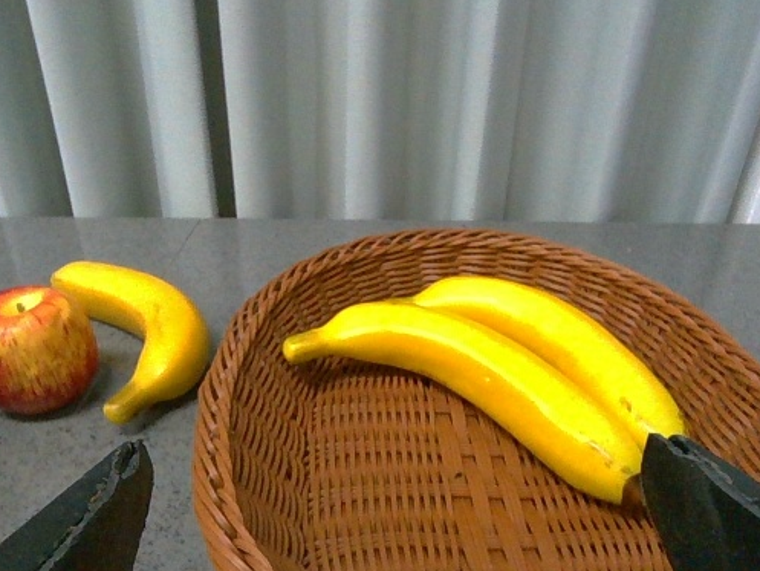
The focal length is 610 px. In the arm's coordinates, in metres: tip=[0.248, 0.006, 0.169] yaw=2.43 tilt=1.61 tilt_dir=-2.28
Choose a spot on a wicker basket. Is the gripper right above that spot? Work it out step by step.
Wicker basket: at (387, 538)
Going straight down, the gripper lands: below the picture
Error right in the picture: about 0.014 m
Error up in the picture: about 0.116 m
Picture right, in the arm's axes = (cos(yaw), sin(yaw)) = (cos(2.43), sin(2.43)) = (-0.757, 0.653)
Picture up, in the arm's axes = (-sin(yaw), cos(yaw)) = (-0.653, -0.757)
Move = error right * picture right + error up * picture up = 0.014 * (-0.757, 0.653) + 0.116 * (-0.653, -0.757) = (-0.086, -0.079) m
New position = tip + move = (0.248, 0.006) + (-0.086, -0.079) = (0.162, -0.073) m
Length of the move = sqrt((-0.086)^2 + (-0.079)^2) = 0.117 m
Lined up (within 0.02 m)? 0.117 >= 0.02, so no
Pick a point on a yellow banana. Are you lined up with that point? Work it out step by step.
Yellow banana: at (531, 316)
Going straight down, the gripper lands: below the picture
Error right in the picture: about 0.108 m
Error up in the picture: about 0.242 m
Picture right, in the arm's axes = (cos(yaw), sin(yaw)) = (cos(2.43), sin(2.43)) = (-0.757, 0.653)
Picture up, in the arm's axes = (-sin(yaw), cos(yaw)) = (-0.653, -0.757)
Move = error right * picture right + error up * picture up = 0.108 * (-0.757, 0.653) + 0.242 * (-0.653, -0.757) = (-0.240, -0.113) m
New position = tip + move = (0.248, 0.006) + (-0.240, -0.113) = (0.008, -0.107) m
Length of the move = sqrt((-0.240)^2 + (-0.113)^2) = 0.265 m
Lined up (within 0.02 m)? 0.265 >= 0.02, so no
